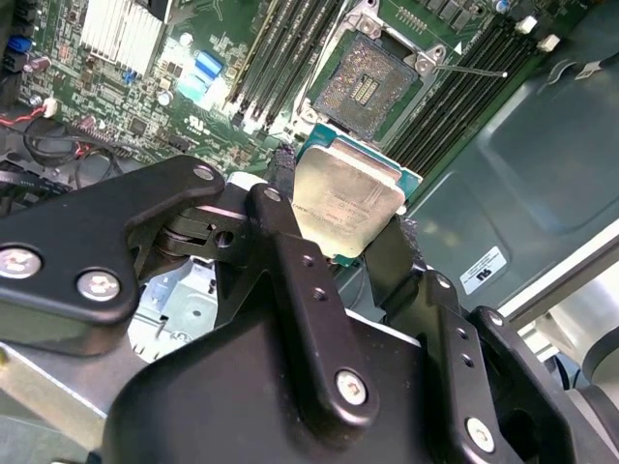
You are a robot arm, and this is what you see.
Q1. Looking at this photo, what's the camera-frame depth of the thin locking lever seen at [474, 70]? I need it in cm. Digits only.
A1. 25.1

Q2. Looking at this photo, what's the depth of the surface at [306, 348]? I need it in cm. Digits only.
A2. 6.6

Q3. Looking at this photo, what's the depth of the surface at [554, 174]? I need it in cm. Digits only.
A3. 20.9

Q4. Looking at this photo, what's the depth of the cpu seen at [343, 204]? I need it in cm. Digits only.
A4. 14.6

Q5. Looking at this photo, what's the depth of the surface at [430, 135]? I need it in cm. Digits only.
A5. 28.7

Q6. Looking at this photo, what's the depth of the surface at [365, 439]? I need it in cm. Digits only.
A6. 6.4

